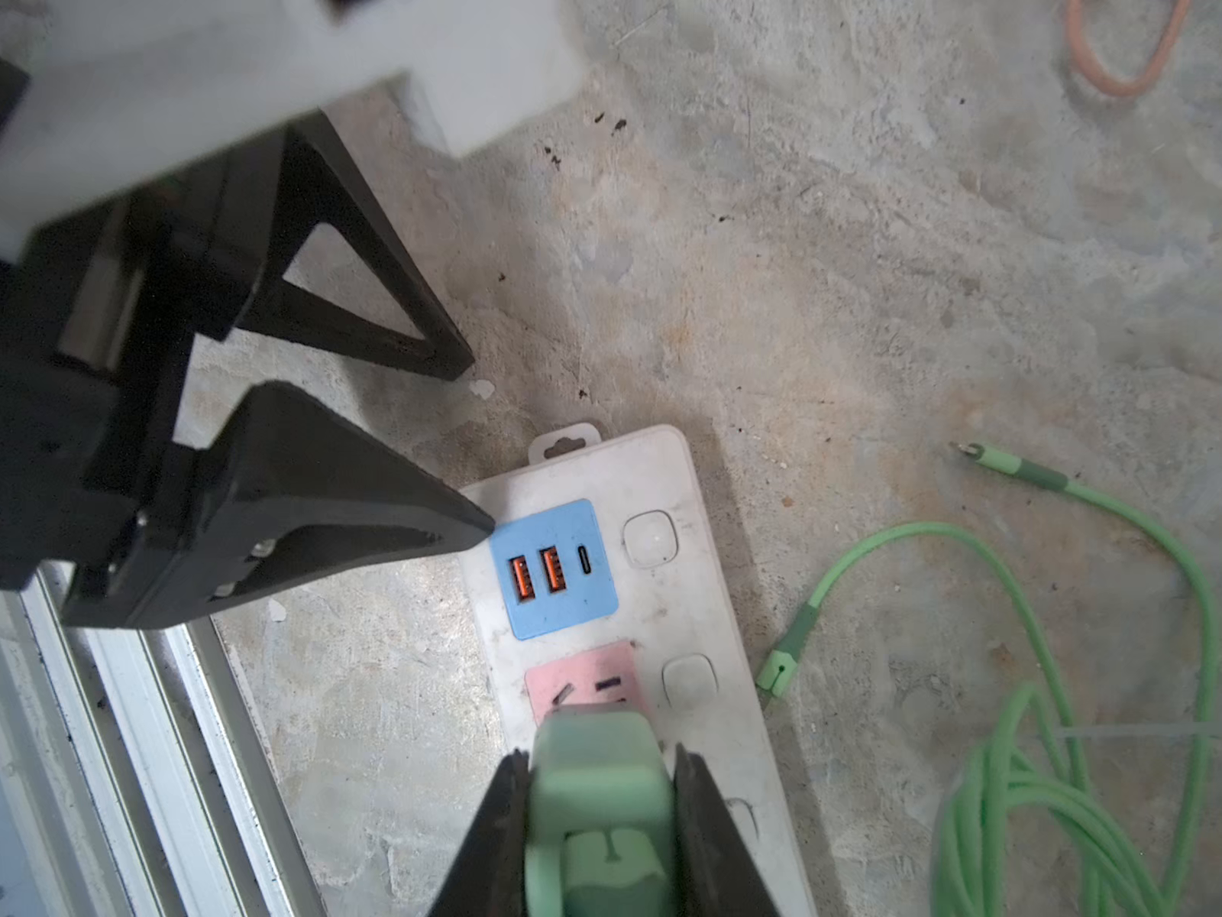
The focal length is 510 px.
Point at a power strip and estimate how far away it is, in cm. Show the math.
Position in the image: (594, 578)
Edge pixels: (501, 723), (745, 657)
Size in pixels = sqrt((745 - 501)**2 + (723 - 657)**2) = 253 px
Actual size ~ 7.6 cm
Depth = focal length * actual size / size in pixels = 510 * 7.6 / 253 = 15.3 cm
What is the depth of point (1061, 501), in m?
0.18
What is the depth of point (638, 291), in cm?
18.8
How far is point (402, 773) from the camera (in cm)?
19.1
